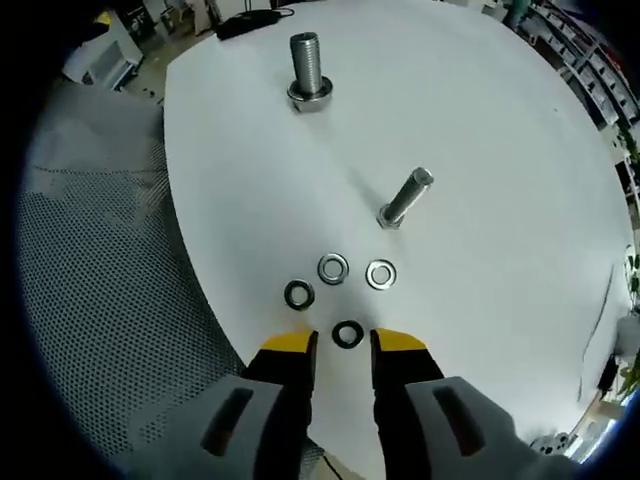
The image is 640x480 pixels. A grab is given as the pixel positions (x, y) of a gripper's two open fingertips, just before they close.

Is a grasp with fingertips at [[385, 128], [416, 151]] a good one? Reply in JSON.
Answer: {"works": false, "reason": "misses"}

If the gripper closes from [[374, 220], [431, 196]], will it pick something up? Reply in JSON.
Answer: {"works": true}

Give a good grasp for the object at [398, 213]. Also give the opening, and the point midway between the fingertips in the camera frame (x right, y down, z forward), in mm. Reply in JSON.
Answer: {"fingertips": [[378, 183], [423, 225]], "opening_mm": 32, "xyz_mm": [34, -18, 104]}

